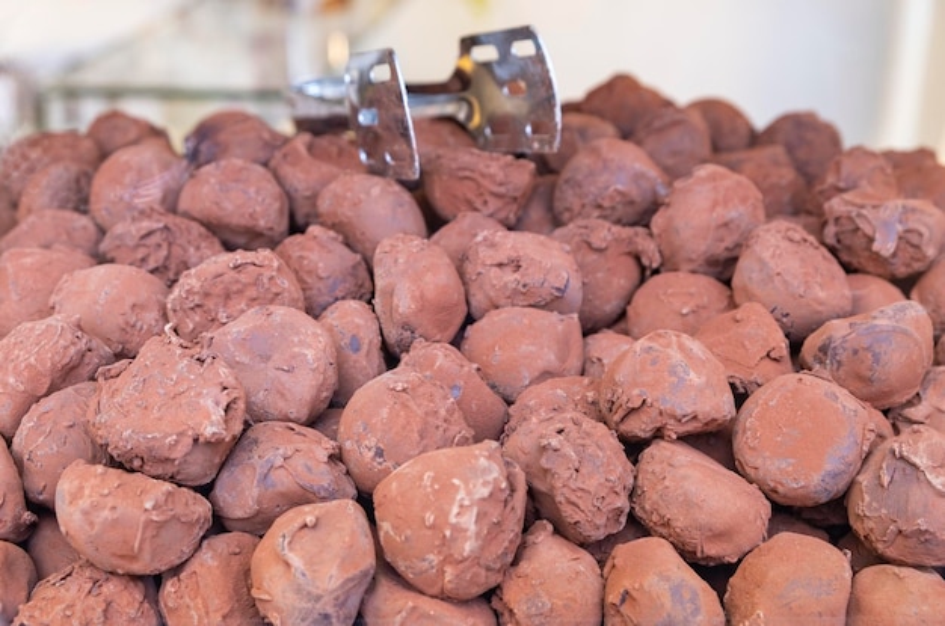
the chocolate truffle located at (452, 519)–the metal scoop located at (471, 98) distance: 18.6 cm
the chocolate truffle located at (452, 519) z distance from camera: 28.0 cm
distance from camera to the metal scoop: 42.9 cm
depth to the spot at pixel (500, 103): 41.9 cm
